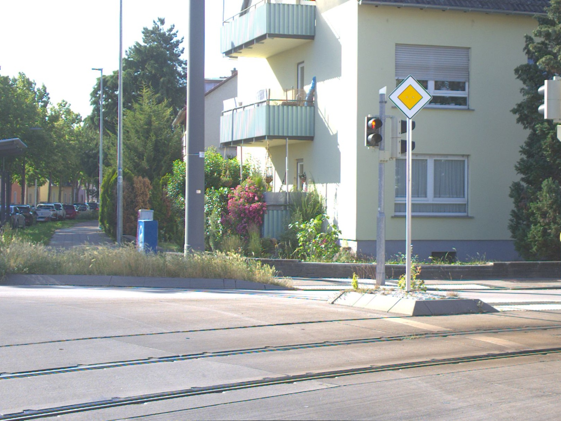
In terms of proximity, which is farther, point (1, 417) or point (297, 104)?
point (297, 104)

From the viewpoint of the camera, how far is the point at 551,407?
344 inches

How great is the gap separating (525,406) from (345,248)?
721 inches

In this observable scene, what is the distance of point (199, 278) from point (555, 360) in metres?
10.3

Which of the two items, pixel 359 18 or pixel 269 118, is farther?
pixel 269 118

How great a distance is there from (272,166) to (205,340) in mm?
26109

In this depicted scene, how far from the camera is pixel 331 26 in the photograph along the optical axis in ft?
107

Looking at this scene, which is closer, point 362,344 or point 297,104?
point 362,344

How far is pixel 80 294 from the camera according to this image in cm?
1719

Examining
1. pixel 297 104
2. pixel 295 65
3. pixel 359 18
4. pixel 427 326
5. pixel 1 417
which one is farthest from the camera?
pixel 295 65

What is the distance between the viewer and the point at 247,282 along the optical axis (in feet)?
67.6

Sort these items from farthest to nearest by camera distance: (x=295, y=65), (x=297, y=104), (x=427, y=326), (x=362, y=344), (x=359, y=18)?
(x=295, y=65)
(x=297, y=104)
(x=359, y=18)
(x=427, y=326)
(x=362, y=344)

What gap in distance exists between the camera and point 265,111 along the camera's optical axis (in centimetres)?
3372

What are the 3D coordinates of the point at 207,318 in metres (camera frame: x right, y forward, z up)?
(-0.84, 13.78, -1.23)

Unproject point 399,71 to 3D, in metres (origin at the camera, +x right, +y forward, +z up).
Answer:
(2.98, 30.09, 3.45)

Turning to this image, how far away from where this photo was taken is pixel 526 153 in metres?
31.2

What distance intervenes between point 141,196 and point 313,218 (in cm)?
1335

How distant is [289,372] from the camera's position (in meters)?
10.1

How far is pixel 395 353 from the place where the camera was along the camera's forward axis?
11358 millimetres

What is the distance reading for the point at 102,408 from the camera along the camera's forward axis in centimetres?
828

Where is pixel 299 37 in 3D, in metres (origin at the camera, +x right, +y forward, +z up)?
(0.53, 32.78, 4.68)

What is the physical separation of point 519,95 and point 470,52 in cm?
173

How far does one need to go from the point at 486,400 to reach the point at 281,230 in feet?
77.9
